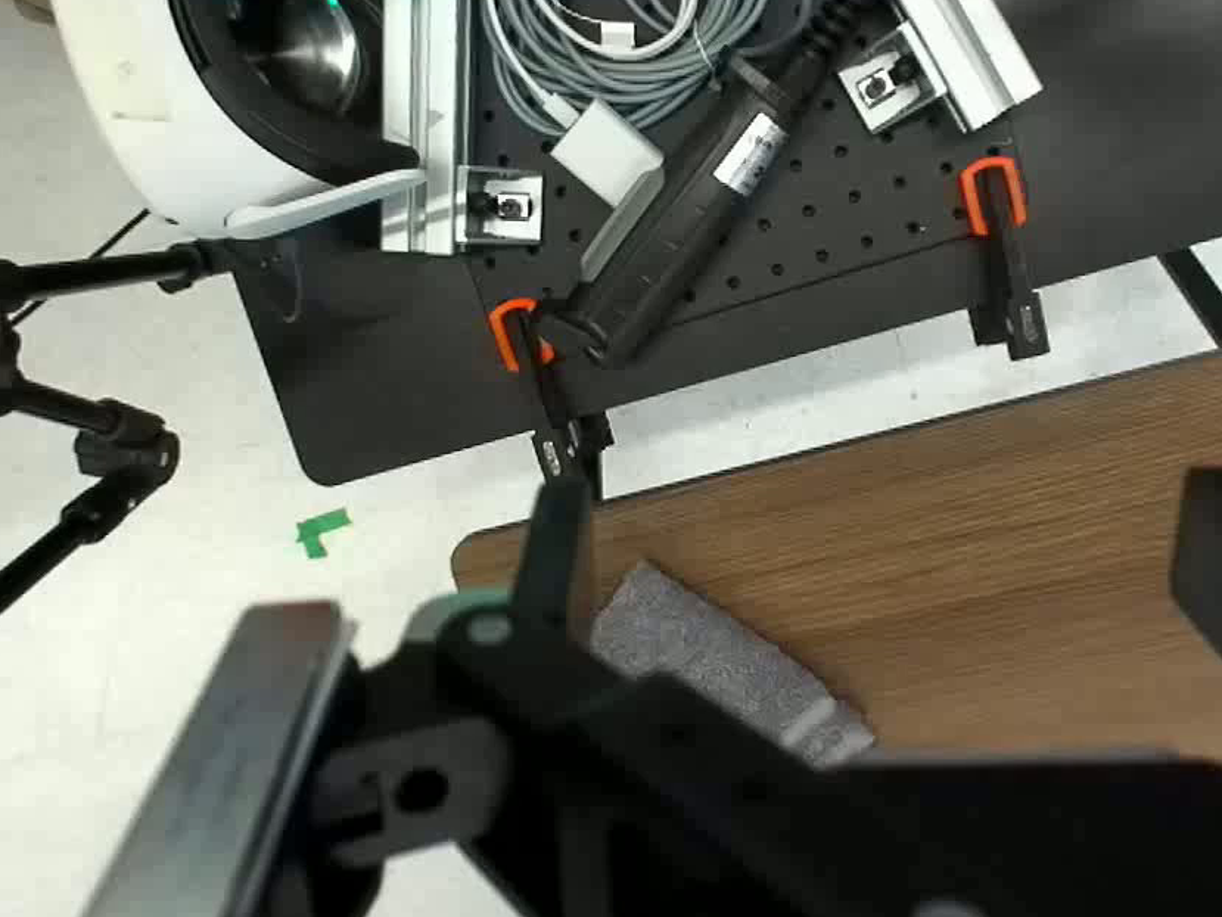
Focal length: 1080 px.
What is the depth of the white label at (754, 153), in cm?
54.7
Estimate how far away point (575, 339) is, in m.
0.584
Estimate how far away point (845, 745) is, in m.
0.623
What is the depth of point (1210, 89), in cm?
56.7
